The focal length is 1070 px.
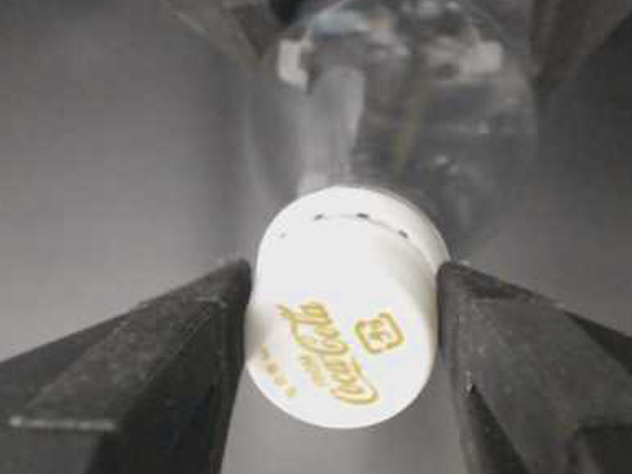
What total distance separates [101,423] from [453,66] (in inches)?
5.34

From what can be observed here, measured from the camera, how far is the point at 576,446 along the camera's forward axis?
0.090m

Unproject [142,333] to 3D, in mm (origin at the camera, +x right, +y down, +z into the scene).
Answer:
(-19, 11, 117)

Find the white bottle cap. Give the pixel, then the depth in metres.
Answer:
(344, 308), 0.150 metres

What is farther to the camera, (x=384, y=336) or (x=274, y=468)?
(x=274, y=468)

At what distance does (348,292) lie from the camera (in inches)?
5.86

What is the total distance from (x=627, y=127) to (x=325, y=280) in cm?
21.5

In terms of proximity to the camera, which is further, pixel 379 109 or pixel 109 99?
pixel 109 99

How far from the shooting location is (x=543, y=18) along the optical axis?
9.98 inches

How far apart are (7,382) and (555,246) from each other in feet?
0.919

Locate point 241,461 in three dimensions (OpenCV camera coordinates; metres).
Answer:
(-0.030, 0.089, 0.423)

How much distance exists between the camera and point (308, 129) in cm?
20.8

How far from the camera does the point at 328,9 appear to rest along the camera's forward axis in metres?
0.219

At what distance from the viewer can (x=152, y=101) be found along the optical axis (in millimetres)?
363

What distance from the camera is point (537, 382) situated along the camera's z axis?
10.3 cm

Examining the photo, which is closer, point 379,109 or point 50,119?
point 379,109

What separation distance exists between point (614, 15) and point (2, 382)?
193mm

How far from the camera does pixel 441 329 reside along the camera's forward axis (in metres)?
0.157
